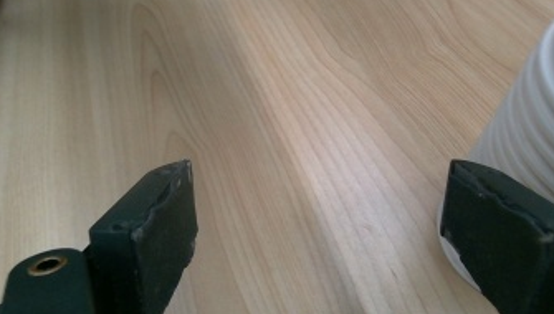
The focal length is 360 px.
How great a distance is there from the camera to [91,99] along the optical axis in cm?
24.9

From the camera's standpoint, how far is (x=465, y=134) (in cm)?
20.2

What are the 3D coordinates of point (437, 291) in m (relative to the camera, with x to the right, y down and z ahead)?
(0.073, 0.061, 0.158)

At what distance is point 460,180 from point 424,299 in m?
0.095

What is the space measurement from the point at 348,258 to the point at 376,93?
0.108 m

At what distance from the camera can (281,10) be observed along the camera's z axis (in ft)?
0.922

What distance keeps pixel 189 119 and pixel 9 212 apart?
0.371 ft

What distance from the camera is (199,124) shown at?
0.744 feet

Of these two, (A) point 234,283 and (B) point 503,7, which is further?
(B) point 503,7

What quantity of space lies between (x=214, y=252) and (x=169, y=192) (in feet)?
0.343

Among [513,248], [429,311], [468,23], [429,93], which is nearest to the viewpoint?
[513,248]

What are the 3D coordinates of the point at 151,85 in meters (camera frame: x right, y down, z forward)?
(-0.086, -0.049, 0.251)

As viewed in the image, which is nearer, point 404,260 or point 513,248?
point 513,248

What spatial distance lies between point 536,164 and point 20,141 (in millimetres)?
274

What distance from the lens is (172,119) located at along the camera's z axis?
231mm

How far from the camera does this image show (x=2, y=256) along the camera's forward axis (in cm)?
19.2

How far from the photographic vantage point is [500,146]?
113 millimetres

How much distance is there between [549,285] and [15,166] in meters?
0.265

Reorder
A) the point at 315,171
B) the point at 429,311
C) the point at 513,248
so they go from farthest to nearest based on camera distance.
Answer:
the point at 315,171 > the point at 429,311 > the point at 513,248

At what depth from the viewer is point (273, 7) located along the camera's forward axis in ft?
0.934

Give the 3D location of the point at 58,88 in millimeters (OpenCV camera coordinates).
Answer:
(-154, -48, 258)

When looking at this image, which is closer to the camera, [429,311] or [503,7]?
[429,311]

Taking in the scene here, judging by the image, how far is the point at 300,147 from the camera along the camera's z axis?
20.9 centimetres
